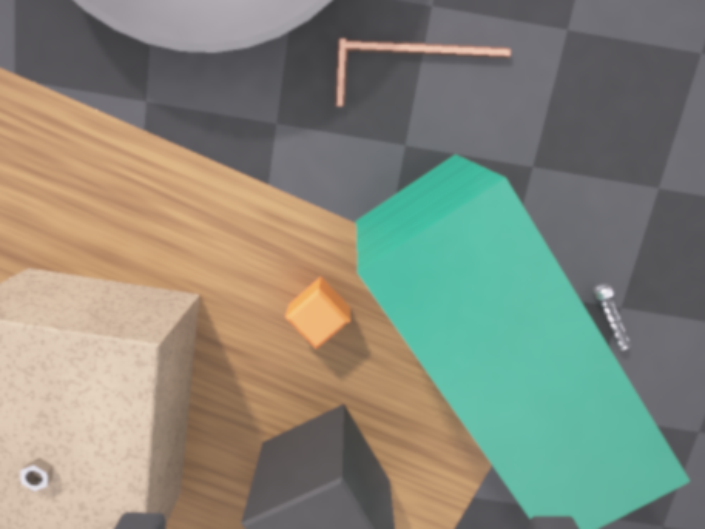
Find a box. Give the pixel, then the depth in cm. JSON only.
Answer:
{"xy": [65, 407], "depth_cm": 20.7}

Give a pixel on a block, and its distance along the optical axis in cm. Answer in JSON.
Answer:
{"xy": [512, 346], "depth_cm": 17.5}

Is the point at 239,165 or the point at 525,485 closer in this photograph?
the point at 525,485

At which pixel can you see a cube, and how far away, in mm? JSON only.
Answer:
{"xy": [318, 313], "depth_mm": 236}

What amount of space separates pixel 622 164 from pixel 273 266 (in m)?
0.16

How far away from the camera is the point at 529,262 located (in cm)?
16.7

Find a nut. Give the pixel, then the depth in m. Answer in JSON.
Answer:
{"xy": [36, 480], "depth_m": 0.213}

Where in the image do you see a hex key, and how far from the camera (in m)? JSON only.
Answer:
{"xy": [404, 50], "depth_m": 0.223}

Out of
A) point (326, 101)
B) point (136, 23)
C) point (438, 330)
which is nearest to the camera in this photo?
point (438, 330)

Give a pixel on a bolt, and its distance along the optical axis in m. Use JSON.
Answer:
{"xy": [611, 313], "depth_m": 0.251}

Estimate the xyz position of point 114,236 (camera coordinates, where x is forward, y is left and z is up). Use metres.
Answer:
(0.247, 0.105, 0.012)

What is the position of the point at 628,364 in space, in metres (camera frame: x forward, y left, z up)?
(0.264, -0.128, -0.047)

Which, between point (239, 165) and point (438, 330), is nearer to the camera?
point (438, 330)

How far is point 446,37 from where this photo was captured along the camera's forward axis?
22.6 centimetres

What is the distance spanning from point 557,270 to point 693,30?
133 millimetres

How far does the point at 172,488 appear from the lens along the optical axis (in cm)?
26.0

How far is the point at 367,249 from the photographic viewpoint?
0.613 feet

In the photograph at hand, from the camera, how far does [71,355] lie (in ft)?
0.66

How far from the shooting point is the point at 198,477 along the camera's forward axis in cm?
28.1

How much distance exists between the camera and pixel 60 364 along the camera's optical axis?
7.94 inches

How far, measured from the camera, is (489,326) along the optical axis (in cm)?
17.3

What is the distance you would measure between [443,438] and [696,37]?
8.02 inches

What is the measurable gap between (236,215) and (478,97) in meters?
0.11
